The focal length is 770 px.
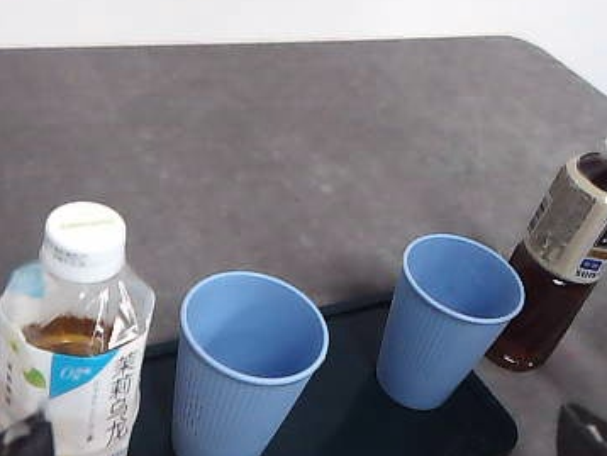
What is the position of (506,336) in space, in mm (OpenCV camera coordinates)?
(157, 84, 596)

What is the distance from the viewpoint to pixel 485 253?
0.535 m

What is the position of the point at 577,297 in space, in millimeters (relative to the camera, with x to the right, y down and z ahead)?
(202, 51, 568)

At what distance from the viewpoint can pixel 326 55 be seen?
97.0 cm

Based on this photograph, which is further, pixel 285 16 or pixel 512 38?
pixel 512 38

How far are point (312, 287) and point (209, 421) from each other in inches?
8.78

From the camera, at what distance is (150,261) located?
603 millimetres

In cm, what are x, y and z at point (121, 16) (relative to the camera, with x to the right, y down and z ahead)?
(-19.5, -22.7, 83.2)

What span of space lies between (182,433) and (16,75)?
457mm

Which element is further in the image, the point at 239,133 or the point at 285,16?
the point at 285,16

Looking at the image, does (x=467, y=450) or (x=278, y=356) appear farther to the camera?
(x=467, y=450)

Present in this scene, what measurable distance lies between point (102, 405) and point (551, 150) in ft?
2.404

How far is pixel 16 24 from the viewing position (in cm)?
77.8

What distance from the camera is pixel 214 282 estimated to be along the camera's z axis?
0.439 metres

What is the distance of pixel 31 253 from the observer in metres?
0.576

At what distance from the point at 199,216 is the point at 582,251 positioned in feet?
1.023

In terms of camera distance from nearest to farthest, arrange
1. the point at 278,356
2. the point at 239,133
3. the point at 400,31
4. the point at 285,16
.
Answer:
the point at 278,356
the point at 239,133
the point at 285,16
the point at 400,31

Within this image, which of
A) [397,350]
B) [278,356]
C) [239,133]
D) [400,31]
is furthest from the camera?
[400,31]

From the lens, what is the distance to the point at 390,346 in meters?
0.531

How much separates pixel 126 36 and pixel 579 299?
21.80 inches

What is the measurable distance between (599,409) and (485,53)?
640 millimetres

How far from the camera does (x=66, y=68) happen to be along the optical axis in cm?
78.8

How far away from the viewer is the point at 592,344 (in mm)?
662
